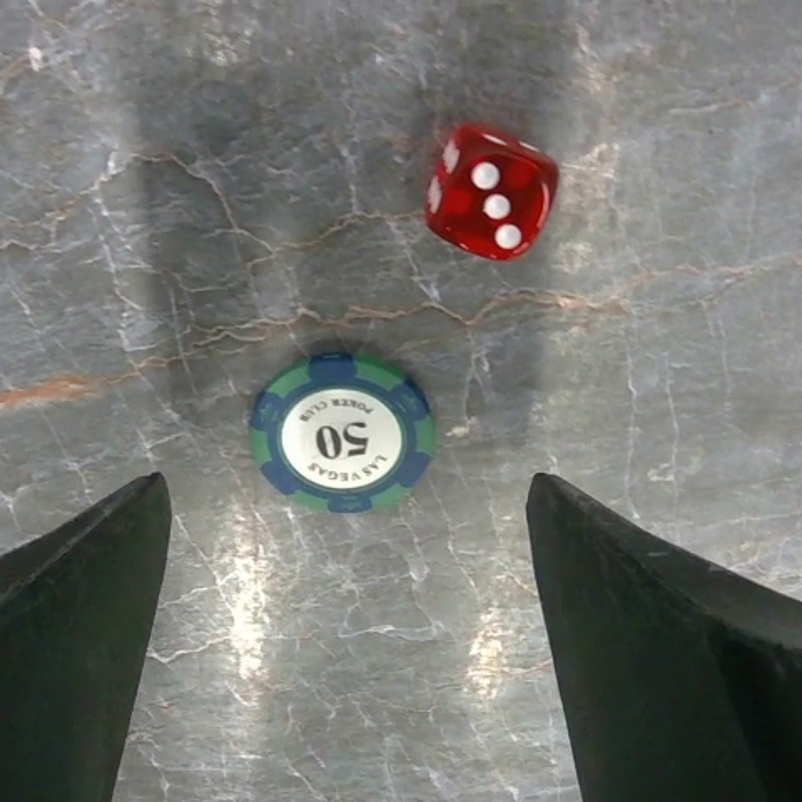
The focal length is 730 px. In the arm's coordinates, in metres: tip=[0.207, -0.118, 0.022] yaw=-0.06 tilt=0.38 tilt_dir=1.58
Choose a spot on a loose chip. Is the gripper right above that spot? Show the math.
Loose chip: at (343, 431)
Spot straight below the gripper: (349, 463)
Error right in the image ≈ 0.000 m
Error up in the image ≈ 0.008 m
Image right, in the arm's axes = (cos(yaw), sin(yaw)) = (cos(-0.06), sin(-0.06)) = (0.998, -0.060)
Image up, in the arm's axes = (-sin(yaw), cos(yaw)) = (0.060, 0.998)
Move = error right × image right + error up × image up = 0.000 × (0.998, -0.060) + 0.008 × (0.060, 0.998) = (0.000, 0.008) m
Goal = tip + move = (0.207, -0.118) + (0.000, 0.008) = (0.207, -0.110) m
Distance to move = √(0.000² + 0.008²) = 0.008 m
Lined up (within 0.02 m)? 0.008 < 0.02, so yes
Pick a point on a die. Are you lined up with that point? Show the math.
Die: at (490, 187)
Spot straight below the gripper: (349, 463)
Error right in the image ≈ 0.024 m
Error up in the image ≈ 0.063 m
Image right, in the arm's axes = (cos(yaw), sin(yaw)) = (cos(-0.06), sin(-0.06)) = (0.998, -0.060)
Image up, in the arm's axes = (-sin(yaw), cos(yaw)) = (0.060, 0.998)
Move = error right × image right + error up × image up = 0.024 × (0.998, -0.060) + 0.063 × (0.060, 0.998) = (0.028, 0.061) m
Goal = tip + move = (0.207, -0.118) + (0.028, 0.061) = (0.235, -0.057) m
Distance to move = √(0.028² + 0.061²) = 0.067 m
Lined up (within 0.02 m)? 0.067 ≥ 0.02, so no
